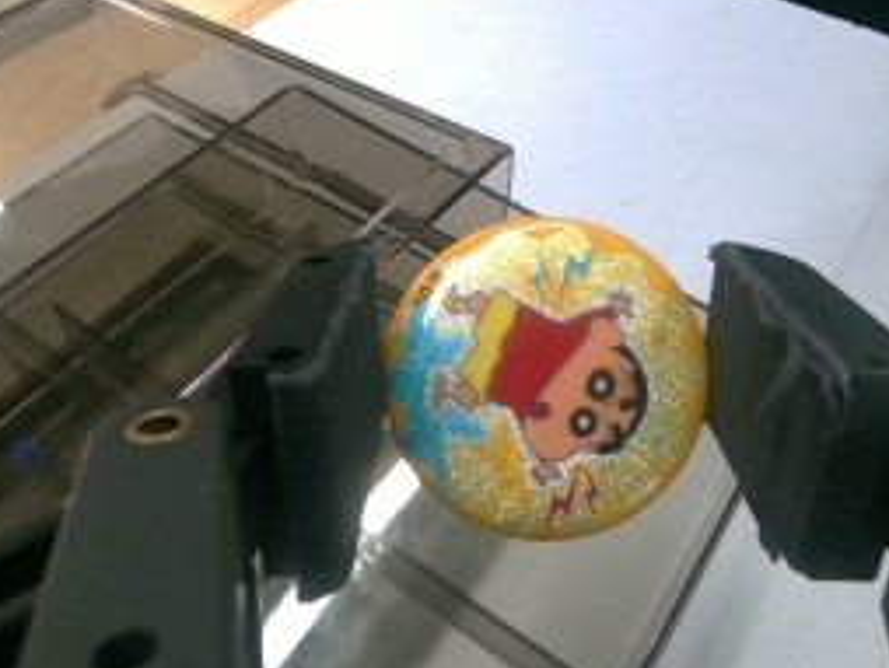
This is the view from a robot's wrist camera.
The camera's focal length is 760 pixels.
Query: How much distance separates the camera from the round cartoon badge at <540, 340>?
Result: 9.5 cm.
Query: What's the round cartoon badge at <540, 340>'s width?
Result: 4.1 cm.
